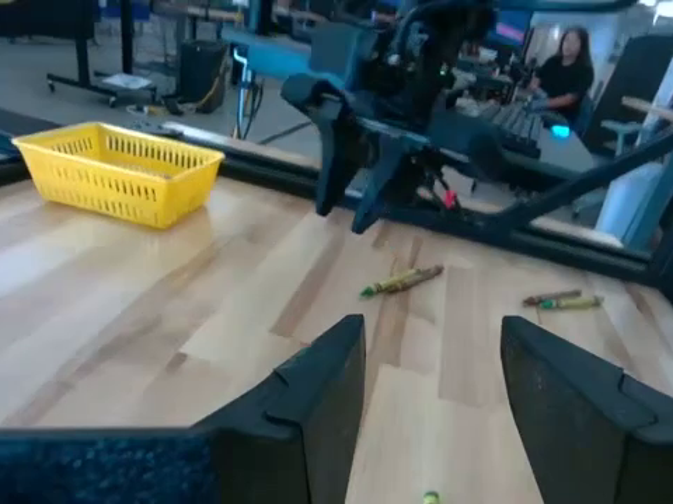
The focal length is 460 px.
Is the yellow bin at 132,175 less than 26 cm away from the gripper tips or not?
no
